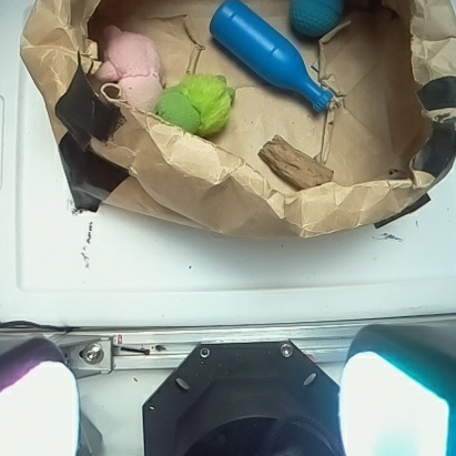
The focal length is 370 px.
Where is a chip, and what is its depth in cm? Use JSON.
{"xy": [295, 164], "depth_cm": 27.9}
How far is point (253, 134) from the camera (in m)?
0.30
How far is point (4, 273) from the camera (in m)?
0.29
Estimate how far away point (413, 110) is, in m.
0.26
